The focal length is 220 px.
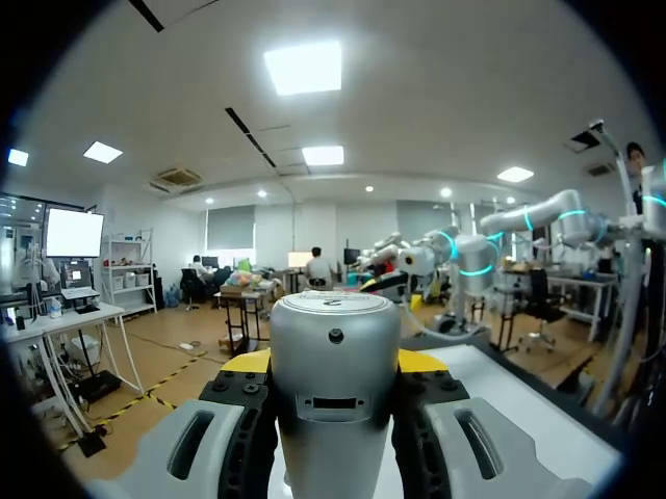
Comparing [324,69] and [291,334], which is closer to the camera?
[291,334]

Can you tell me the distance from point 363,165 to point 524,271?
3516 mm

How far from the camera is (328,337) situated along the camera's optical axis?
69mm

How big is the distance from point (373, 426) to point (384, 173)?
4.19 m

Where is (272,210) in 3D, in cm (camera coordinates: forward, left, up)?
(485.4, 152.4, 108.4)

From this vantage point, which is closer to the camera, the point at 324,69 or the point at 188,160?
the point at 324,69

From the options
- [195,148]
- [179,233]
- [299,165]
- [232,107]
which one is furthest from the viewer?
[179,233]

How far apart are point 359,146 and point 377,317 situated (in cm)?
325.1

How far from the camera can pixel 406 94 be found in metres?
1.66

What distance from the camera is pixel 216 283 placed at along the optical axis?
448.7 centimetres

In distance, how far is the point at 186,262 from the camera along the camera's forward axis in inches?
179.30

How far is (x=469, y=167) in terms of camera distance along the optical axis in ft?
10.70

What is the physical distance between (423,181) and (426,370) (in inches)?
176.19

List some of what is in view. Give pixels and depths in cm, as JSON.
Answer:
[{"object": "cylinder", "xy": [333, 385], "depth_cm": 6.8}]

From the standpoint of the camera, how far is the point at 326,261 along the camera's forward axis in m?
4.28

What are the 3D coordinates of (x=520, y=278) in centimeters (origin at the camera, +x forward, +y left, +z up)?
(301.3, -335.2, -38.0)

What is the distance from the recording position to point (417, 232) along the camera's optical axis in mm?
4900

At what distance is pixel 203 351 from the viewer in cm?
207.4
